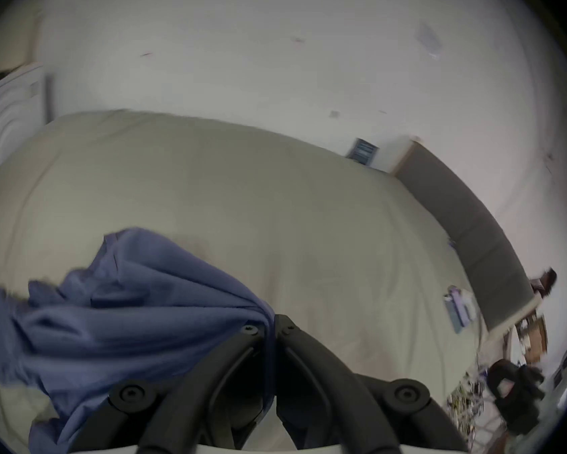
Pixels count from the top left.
Input: Say the depth of the spot at (104, 183).
Output: 0.27 metres.
Input: Give me the depth of the spot at (168, 90).
Output: It's about 0.60 metres away.
Input: What's the depth to the spot at (286, 112)?
Output: About 0.84 metres.
Input: The spot at (168, 90) and the spot at (262, 145): distance?
Output: Somewhere around 0.53 metres.
Input: please estimate depth for the spot at (420, 304)
Output: Estimated at 0.40 metres.
Input: Which of the spot at (339, 73) and the spot at (368, 352) is the camera farther from?
Output: The spot at (339, 73) is the more distant one.
Input: Measure the spot at (286, 112) to the spot at (368, 352), straight line.
Output: 0.98 metres or so.
